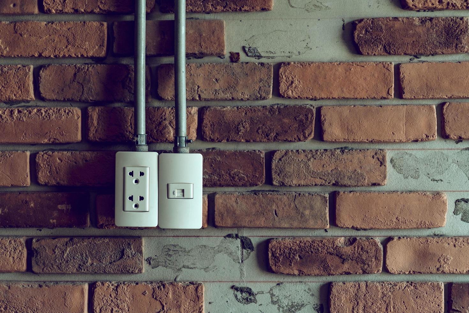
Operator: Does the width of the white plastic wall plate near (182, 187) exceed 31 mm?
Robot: Yep.
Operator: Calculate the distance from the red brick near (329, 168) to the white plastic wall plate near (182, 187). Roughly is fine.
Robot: Approximately 250 mm.
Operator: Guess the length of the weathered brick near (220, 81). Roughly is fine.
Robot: Approximately 191 mm.
